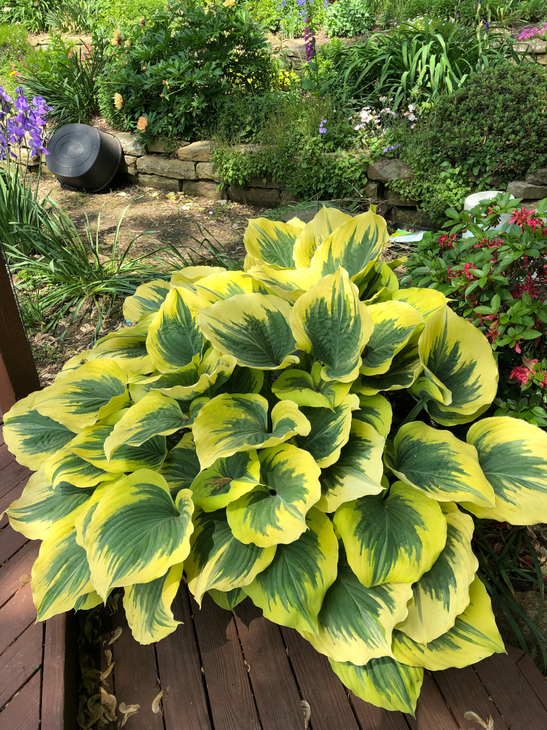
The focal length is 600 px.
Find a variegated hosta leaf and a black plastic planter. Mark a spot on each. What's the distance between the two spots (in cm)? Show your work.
Variegated hosta leaf: pixel (443, 582), depth: about 114.6 cm
Black plastic planter: pixel (83, 157), depth: about 298.8 cm
Difference in the image plane: about 192.9 cm
Depth difference = 298.8 - 114.6 = 184.2 cm
Total distance = sqrt(difference in the image plane^2 + depth difference^2) = sqrt(192.9^2 + 184.2^2) = 266.7 cm
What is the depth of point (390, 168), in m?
2.52
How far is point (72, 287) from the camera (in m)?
2.10
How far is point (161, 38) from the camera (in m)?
2.97
